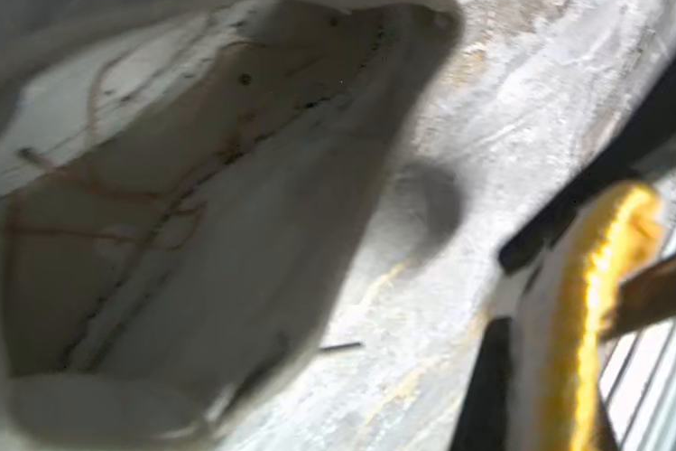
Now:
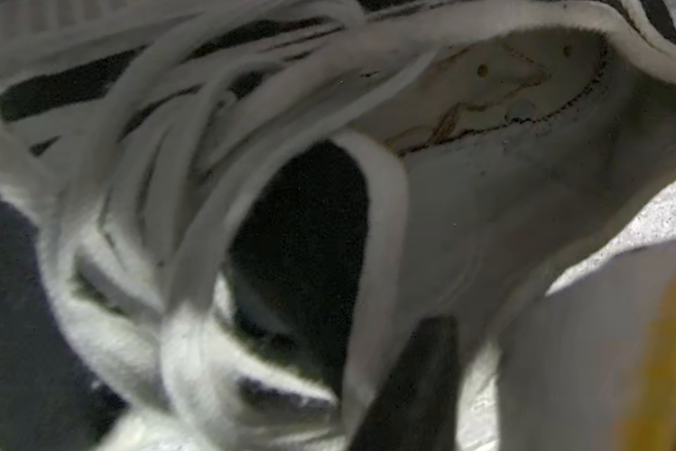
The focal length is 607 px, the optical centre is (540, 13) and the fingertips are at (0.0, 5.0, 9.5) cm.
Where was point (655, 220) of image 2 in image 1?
[550, 123]
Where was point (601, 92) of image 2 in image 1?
[390, 41]
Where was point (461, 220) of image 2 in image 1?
[276, 214]
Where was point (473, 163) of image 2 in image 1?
[276, 162]
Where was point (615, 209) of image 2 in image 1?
[390, 143]
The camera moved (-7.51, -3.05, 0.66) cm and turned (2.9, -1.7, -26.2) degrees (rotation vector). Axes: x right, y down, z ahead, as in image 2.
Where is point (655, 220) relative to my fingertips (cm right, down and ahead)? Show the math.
Match in image 1: (550, 123)
Lens distortion: small
Without the rotation = (550, 123) rotated by (-2.9, 1.7, 26.2) degrees = (511, 151)
Disparity in x = 511 - 655 = -144 px
Pixels from centre = 511 - 540 = -29 px
Depth = (focal length × move right - pixels from centre × move ahead) / disparity = (607 × (-7.51) - (-29) × 0.66) / (-144) = (-4558.57 - (-19.14)) / (-144) = -4539.43 / (-144) = 31.5 cm
Right of the camera ≈ 6.0 cm
Down from the camera ≈ 10.1 cm
Offset = (right, down, depth) - fingertips = (6.0, 10.1, 31.5) - (0.0, 5.0, 9.5) = (6.0, 5.1, 22.0) cm
Between the fingers? no
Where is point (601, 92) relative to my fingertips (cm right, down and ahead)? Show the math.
Match in image 1: (390, 41)
Lens distortion: small
Without the rotation = (390, 41) rotated by (-2.9, 1.7, 26.2) degrees = (404, 6)
Disparity in x = 404 - 601 = -197 px
Pixels from centre = 404 - 540 = -136 px
Depth = (focal length × move right - pixels from centre × move ahead) / disparity = (607 × (-7.51) - (-136) × 0.66) / (-197) = (-4558.57 - (-89.76)) / (-197) = -4468.81 / (-197) = 22.7 cm
Right of the camera ≈ 2.3 cm
Down from the camera ≈ 2.8 cm
Offset = (right, down, depth) - fingertips = (2.3, 2.8, 22.7) - (0.0, 5.0, 9.5) = (2.3, -2.2, 13.2) cm
Between the fingers? no
